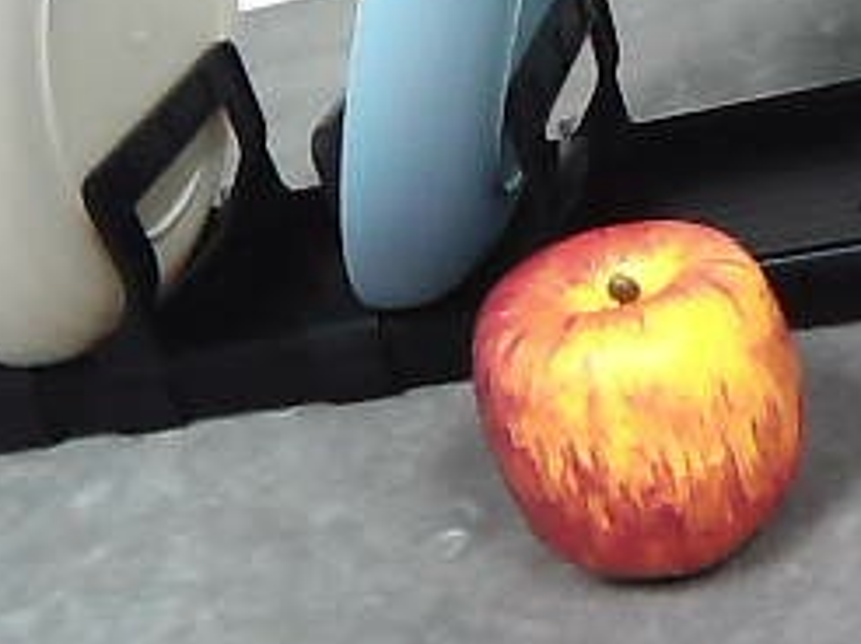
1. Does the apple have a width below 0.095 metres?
Yes
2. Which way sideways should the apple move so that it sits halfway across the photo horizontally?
Left
